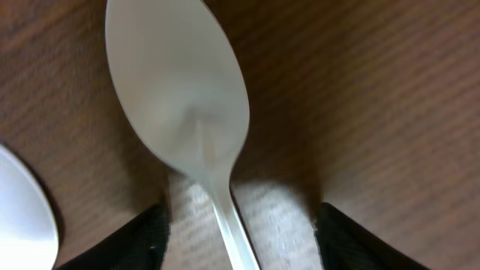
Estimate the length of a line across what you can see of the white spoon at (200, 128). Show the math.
Real size ~ 3.8 cm
Edge pixels: (148, 146), (248, 113)
Size in the image = sqrt((248 - 148)**2 + (146 - 113)**2) = 105 px
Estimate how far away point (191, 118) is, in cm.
8.3
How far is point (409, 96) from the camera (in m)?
0.08
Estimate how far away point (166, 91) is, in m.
0.08
